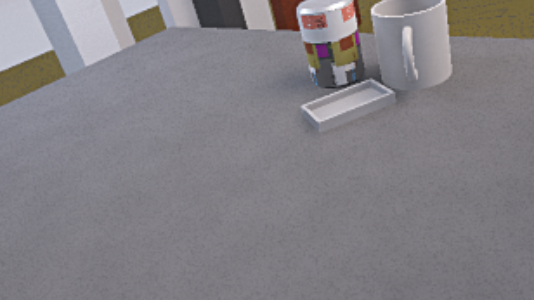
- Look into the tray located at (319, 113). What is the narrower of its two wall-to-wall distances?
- 4.6 centimeters.
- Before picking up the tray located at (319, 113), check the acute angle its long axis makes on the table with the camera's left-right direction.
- 18°.
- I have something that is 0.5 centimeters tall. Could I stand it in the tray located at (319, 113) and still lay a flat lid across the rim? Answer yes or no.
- Yes.
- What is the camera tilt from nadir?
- 60°.
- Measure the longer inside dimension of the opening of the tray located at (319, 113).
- 9.0 centimeters.
